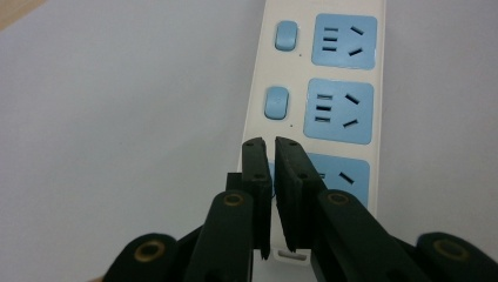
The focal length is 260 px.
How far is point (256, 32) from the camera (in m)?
0.188
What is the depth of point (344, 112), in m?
0.133
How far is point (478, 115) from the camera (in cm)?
15.6
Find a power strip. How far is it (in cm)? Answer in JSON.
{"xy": [320, 88], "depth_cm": 13.8}
